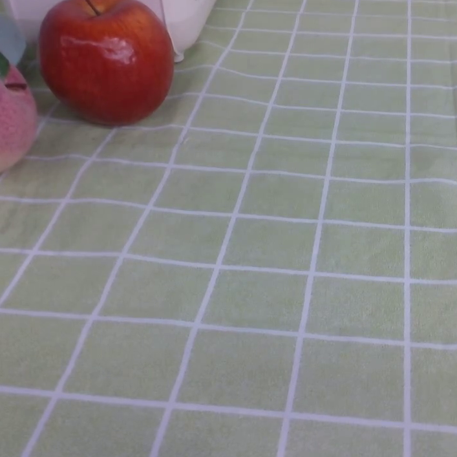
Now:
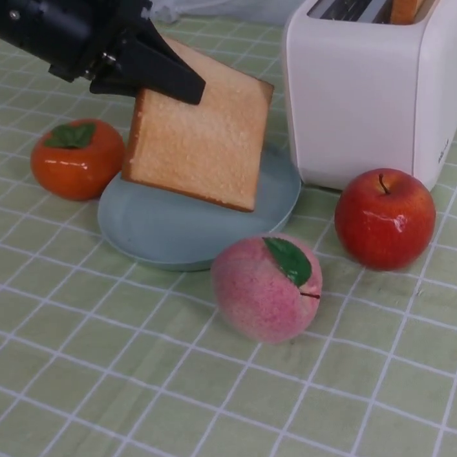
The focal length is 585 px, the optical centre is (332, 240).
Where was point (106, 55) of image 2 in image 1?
moved
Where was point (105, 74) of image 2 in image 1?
moved
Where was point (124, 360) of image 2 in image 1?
out of view
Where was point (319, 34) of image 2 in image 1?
out of view
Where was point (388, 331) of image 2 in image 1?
[146, 184]
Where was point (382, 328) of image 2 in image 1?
[138, 181]
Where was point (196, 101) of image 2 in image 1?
out of view
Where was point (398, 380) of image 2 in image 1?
[159, 229]
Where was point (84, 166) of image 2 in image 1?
out of view
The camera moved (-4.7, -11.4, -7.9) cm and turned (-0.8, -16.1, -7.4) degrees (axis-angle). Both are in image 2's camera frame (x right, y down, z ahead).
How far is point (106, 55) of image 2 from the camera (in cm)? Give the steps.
In image 1: it moved, so can't triangulate
Depth: about 39.8 cm
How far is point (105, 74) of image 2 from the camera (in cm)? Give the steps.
In image 1: it moved, so can't triangulate
Depth: about 41.4 cm
